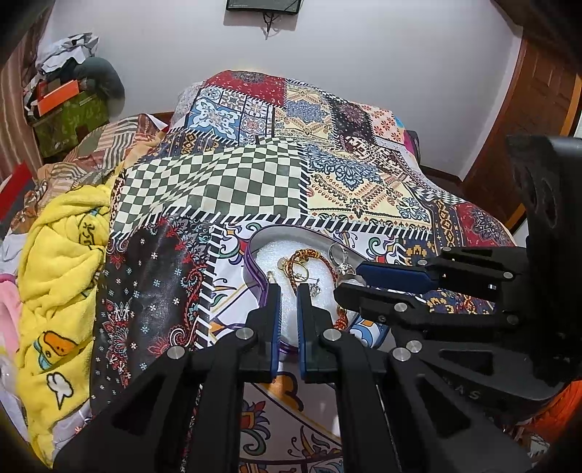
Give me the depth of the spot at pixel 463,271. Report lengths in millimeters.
109 millimeters

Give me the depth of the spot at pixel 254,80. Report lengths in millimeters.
555 millimeters

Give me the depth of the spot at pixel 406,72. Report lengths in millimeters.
1088 millimeters

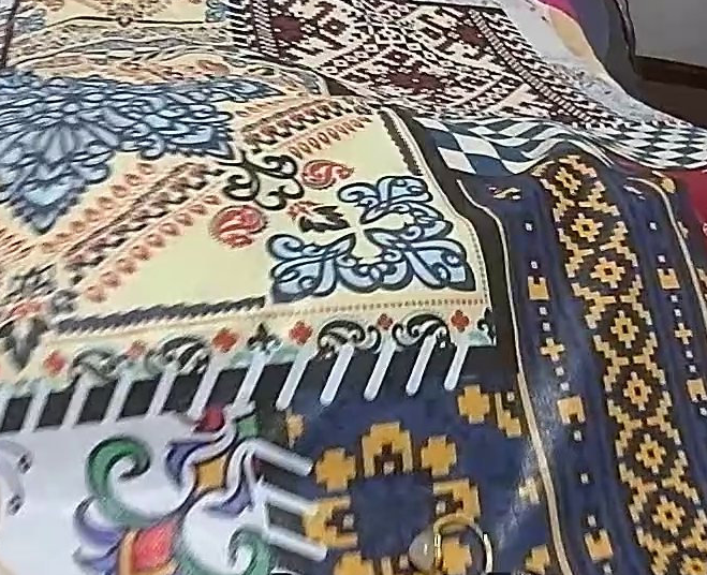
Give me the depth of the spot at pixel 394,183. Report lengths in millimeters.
196 millimeters

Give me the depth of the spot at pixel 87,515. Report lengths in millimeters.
133 millimeters

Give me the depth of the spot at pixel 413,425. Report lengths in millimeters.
154 millimeters

